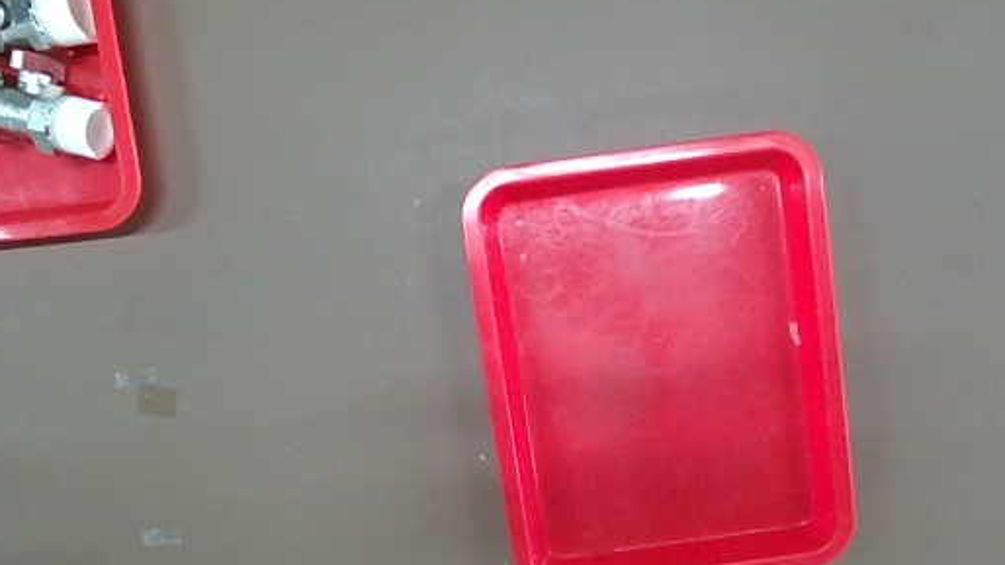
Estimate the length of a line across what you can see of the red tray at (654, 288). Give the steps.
Real size: about 26.0 cm
Edge pixels: (490, 391), (837, 343)
Size in the image = sqrt((837 - 490)^2 + (391 - 343)^2) = 350 px
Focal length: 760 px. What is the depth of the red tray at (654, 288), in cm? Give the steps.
Depth = focal length * real size / size in the image = 760 * 26.0 / 350 = 56.5 cm
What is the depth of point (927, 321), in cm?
59.1
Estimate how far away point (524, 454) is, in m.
0.588
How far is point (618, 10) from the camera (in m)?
0.562
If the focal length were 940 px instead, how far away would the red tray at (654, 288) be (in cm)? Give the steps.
Depth = focal length * real size / size in the image = 940 * 26.0 / 350 = 69.8 cm
